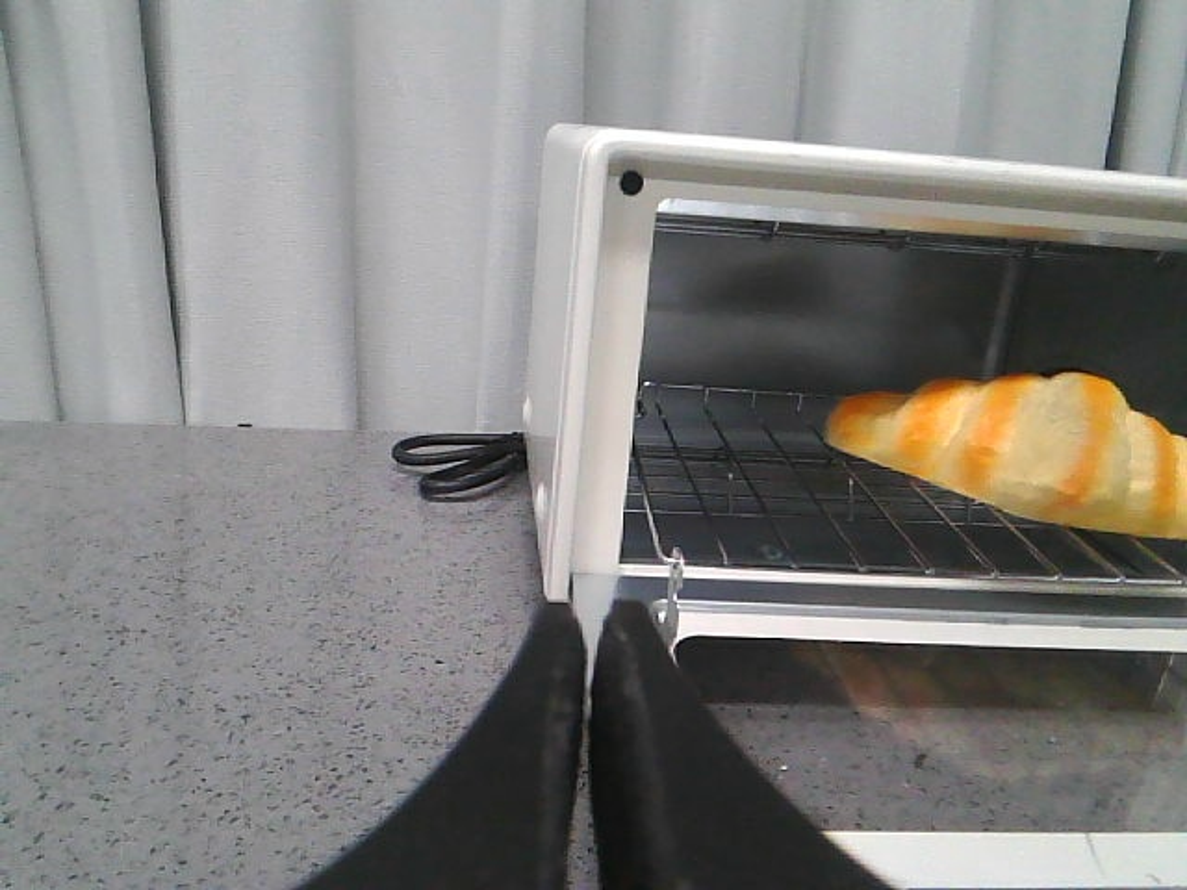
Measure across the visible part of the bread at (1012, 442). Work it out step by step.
Real span ≈ 5.4 cm
Opposite edges: (1002, 506), (1024, 375)
Span in the image = √((1024 − 1002)² + (506 − 375)²) = 133 px
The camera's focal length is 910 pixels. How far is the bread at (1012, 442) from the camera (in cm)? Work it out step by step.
Distance from the camera = focal length × real span ÷ span in the image = 910 × 5.4 ÷ 133 = 36.9 cm
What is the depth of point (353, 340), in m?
0.629
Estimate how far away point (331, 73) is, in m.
0.568
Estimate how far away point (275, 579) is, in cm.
43.3
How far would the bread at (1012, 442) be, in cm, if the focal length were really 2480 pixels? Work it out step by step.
Distance from the camera = focal length × real span ÷ span in the image = 2480 × 5.4 ÷ 133 = 100.7 cm
